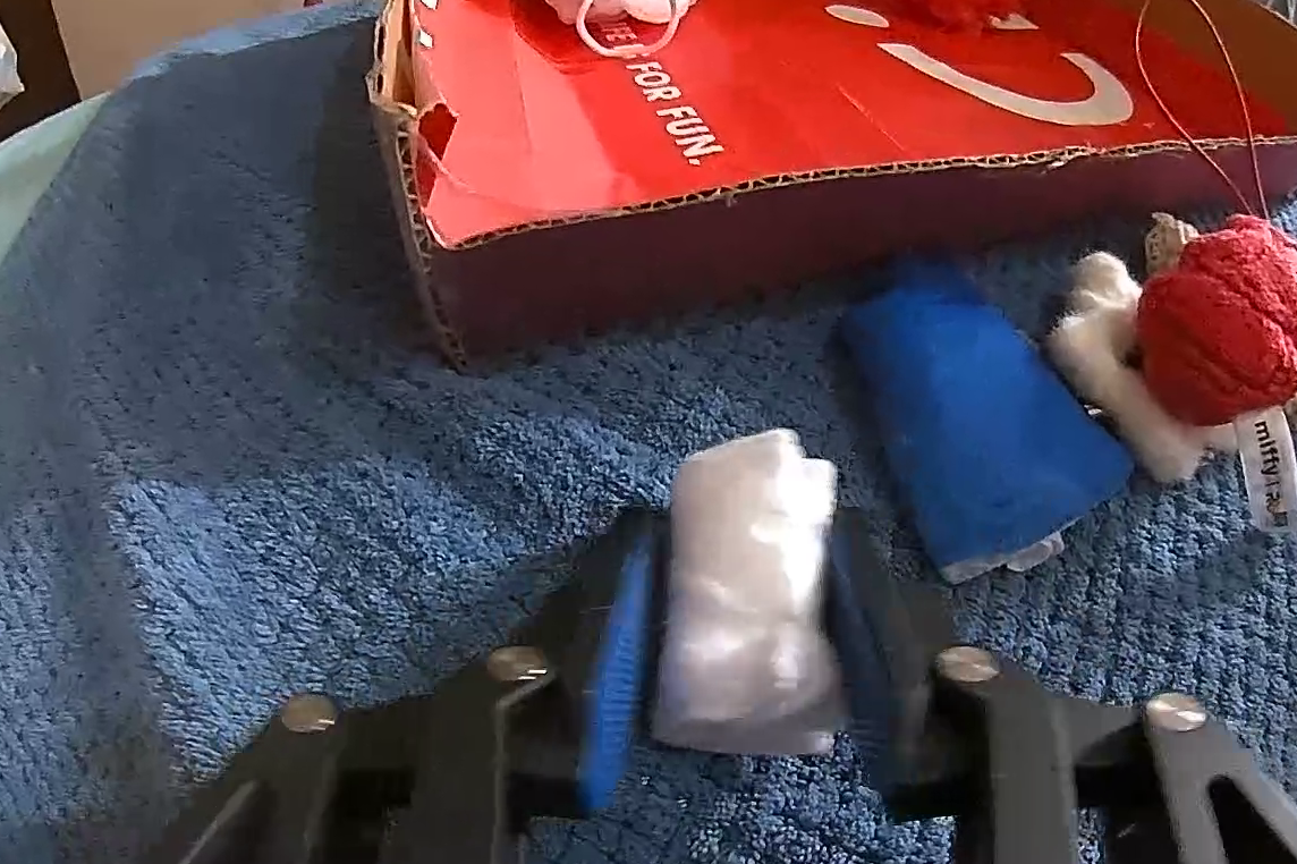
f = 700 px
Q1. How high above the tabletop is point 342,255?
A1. approx. 0.0 centimeters

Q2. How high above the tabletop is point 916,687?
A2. approx. 3.3 centimeters

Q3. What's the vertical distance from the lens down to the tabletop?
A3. approx. 11.2 centimeters

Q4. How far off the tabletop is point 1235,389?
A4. approx. 2.3 centimeters

